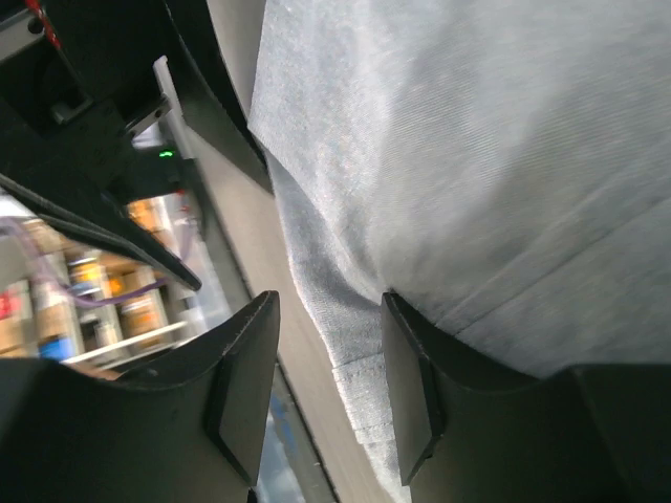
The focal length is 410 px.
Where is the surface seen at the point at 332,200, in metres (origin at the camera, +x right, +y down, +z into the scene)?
(-0.002, -0.019, 0.156)

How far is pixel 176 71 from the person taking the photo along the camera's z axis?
19.7 centimetres

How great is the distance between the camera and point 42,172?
0.152 metres

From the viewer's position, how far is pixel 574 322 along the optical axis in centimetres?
9.1

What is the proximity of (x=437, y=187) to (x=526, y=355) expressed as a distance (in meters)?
0.050

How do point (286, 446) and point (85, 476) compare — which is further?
point (286, 446)

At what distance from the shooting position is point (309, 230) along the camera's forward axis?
189 millimetres

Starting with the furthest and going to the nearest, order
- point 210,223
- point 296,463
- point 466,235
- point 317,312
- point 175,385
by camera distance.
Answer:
point 210,223 > point 296,463 > point 317,312 > point 466,235 > point 175,385

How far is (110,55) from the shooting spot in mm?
169

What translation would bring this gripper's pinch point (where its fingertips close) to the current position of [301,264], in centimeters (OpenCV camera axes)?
(-1.4, -1.2, 4.2)

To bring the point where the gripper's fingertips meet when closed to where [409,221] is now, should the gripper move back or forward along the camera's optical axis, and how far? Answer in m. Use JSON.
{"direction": "back", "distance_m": 0.023}

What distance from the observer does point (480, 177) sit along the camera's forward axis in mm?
102

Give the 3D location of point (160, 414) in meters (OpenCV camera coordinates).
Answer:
(-0.022, 0.020, 0.051)

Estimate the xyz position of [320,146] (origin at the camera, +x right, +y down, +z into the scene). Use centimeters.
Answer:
(-0.6, -3.9, 15.4)

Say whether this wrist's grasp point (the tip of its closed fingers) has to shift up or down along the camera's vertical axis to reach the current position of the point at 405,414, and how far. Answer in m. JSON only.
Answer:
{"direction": "down", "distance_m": 0.022}

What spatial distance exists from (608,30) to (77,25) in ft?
0.557

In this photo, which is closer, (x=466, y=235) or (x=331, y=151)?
(x=466, y=235)

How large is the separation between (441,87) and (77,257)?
3787 mm

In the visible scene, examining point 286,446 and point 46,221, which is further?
point 286,446

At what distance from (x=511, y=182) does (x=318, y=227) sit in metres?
0.102

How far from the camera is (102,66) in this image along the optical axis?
0.170 meters

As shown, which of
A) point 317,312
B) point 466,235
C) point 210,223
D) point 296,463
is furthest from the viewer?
point 210,223

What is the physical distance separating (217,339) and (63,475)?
0.057 meters

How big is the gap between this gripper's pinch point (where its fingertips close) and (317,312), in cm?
3.8

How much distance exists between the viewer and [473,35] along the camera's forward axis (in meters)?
0.095

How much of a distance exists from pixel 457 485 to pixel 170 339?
11.822ft

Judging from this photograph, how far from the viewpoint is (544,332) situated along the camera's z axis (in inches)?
3.84
